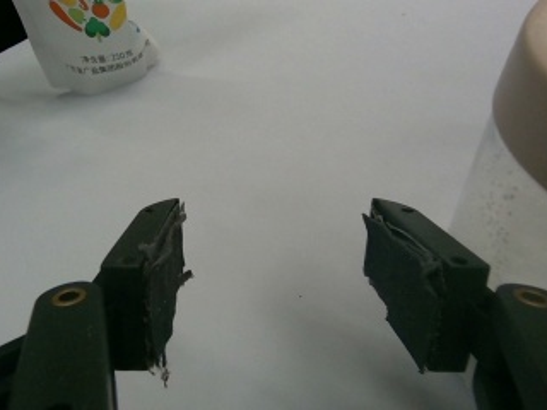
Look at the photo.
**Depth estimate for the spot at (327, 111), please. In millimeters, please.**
221 mm

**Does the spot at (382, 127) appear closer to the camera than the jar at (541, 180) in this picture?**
Nope

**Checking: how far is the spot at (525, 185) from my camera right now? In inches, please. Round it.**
3 in

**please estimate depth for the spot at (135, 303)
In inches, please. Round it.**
3 in

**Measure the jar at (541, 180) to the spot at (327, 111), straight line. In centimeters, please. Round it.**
16 cm

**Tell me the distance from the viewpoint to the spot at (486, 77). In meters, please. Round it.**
0.23 m

